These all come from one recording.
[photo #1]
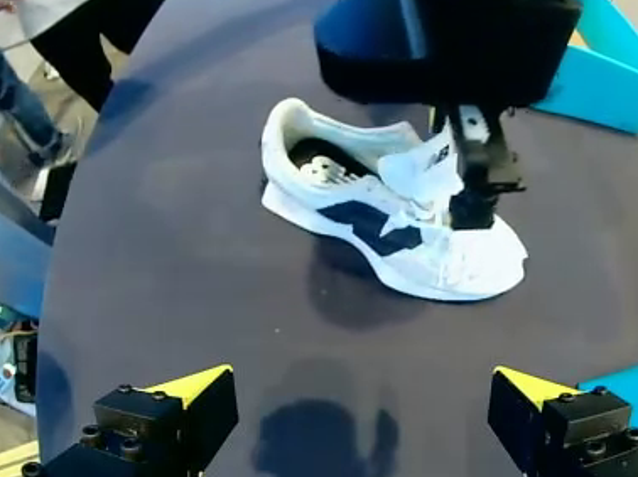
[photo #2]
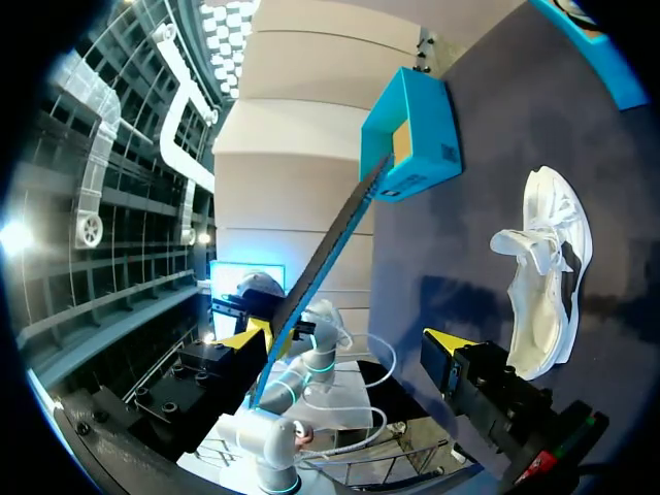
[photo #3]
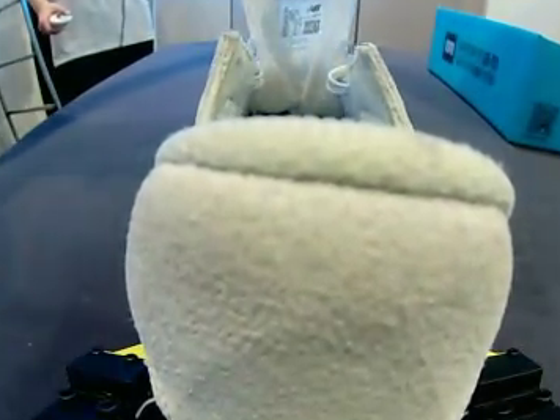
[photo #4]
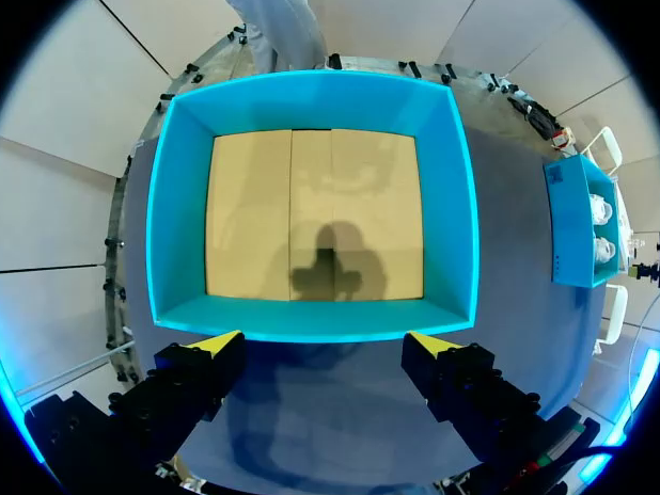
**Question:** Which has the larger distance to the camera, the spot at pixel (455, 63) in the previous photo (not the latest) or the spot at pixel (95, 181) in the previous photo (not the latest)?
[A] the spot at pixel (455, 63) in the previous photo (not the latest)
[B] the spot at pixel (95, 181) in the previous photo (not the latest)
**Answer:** A

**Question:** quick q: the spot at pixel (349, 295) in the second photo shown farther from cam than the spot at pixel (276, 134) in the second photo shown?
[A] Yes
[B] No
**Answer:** A

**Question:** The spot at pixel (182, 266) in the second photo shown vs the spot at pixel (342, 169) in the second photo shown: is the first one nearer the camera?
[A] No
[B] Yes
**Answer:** A

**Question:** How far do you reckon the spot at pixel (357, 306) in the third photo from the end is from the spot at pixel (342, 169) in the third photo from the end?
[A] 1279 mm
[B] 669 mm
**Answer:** A

